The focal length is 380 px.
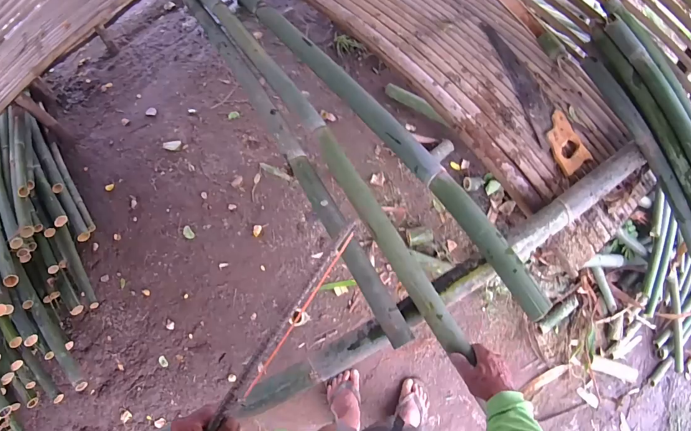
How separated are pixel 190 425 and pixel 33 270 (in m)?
1.335

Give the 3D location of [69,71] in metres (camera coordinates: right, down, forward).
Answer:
(-1.546, -0.904, 1.685)

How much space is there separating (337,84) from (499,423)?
2.450ft

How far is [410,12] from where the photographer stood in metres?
0.986

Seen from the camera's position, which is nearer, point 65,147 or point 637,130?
point 637,130

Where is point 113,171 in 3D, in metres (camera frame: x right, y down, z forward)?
(-1.029, -0.223, 1.489)

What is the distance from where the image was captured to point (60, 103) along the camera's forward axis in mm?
1620

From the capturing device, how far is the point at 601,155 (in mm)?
830

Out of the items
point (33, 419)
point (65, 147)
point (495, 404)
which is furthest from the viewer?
point (65, 147)

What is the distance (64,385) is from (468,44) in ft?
6.029

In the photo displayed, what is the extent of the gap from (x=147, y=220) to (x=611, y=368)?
1.974m

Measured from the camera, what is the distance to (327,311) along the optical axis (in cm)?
130.3

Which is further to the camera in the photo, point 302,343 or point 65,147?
point 65,147

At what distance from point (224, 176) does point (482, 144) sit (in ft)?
3.297

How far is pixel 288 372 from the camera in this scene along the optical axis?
69.7 cm

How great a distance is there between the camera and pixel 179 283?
51.49 inches

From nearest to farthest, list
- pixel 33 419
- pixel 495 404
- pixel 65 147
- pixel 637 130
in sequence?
1. pixel 495 404
2. pixel 637 130
3. pixel 33 419
4. pixel 65 147

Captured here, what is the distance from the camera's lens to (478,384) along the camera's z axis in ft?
1.872

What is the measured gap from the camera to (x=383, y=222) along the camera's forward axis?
2.348 feet

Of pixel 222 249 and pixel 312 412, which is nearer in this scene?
pixel 312 412

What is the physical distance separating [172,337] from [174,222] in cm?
45.4

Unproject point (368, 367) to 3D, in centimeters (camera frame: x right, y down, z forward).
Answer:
(8.4, 50.5, 121.0)

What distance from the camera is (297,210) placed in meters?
1.402
